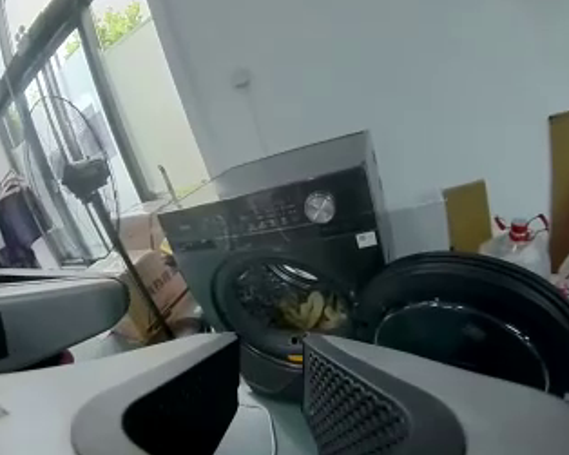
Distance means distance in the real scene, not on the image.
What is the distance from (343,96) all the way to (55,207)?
342.0cm

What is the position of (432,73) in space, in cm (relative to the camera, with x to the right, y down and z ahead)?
(60.8, -61.7, 94.2)

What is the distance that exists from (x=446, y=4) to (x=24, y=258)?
4.67 meters

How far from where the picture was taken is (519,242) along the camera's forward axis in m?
0.80

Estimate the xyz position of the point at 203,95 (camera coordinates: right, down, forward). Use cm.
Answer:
(-41.6, -68.0, 128.2)

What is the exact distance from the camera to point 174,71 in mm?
1265

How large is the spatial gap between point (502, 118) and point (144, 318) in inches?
81.45

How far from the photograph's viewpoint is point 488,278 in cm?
36.2

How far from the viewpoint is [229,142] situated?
1.36 m

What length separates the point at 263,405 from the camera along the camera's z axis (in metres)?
1.02

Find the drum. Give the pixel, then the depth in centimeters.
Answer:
[283, 290], 107.8 centimeters

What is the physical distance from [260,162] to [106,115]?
171.3 centimetres

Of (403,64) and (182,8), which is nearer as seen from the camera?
(403,64)

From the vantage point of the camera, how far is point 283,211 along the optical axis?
58.6 cm

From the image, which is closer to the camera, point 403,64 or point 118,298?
point 118,298

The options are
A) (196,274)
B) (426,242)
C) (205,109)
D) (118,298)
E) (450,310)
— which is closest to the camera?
(118,298)

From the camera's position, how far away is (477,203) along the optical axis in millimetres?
1079

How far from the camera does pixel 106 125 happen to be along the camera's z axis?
1.94 m
